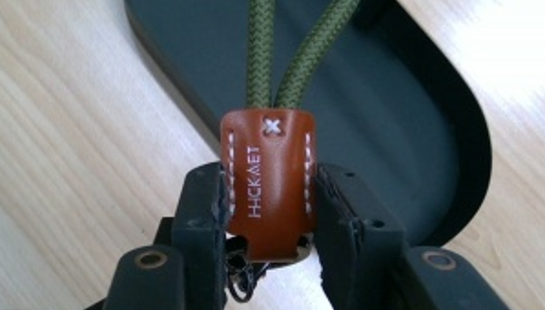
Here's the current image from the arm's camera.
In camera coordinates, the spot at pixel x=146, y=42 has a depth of 25.3 cm.
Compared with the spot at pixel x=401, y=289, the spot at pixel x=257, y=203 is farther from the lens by 2.2 cm.
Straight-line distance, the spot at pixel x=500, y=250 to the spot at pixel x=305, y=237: 25.0 cm.
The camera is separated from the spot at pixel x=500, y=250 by 29.3 cm.
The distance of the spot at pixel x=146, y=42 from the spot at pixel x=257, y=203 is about 19.5 cm.
